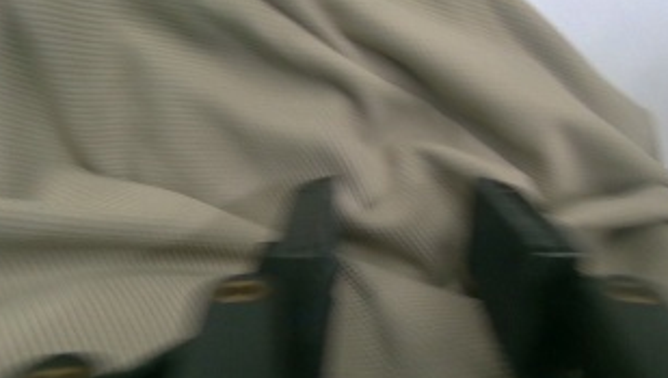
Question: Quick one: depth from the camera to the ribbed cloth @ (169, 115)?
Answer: 3.9 in

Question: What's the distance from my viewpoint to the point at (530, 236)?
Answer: 3.1 in

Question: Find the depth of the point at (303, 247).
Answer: 3.1 in

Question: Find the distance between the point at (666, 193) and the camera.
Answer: 4.5 in

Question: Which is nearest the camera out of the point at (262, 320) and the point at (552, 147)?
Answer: the point at (262, 320)

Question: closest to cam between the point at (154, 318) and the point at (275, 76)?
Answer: the point at (154, 318)

